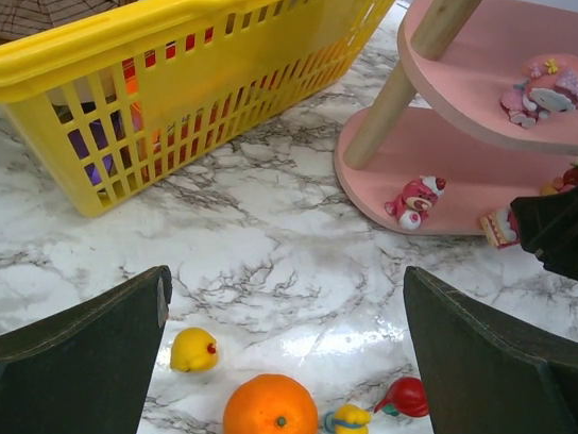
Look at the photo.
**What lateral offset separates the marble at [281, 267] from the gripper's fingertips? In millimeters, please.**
Probably 17mm to the left.

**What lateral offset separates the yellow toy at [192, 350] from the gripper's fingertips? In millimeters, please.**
Probably 82mm to the left.

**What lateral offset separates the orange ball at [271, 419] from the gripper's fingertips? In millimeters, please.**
Probably 18mm to the left.

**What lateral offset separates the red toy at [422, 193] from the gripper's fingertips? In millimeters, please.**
Probably 128mm to the right.

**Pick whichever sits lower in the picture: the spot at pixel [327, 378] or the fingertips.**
The spot at pixel [327, 378] is lower in the picture.

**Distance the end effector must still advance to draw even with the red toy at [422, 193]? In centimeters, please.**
21.6cm.

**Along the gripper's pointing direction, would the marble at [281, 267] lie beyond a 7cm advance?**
yes

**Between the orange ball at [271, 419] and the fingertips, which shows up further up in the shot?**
The fingertips are further up in the shot.

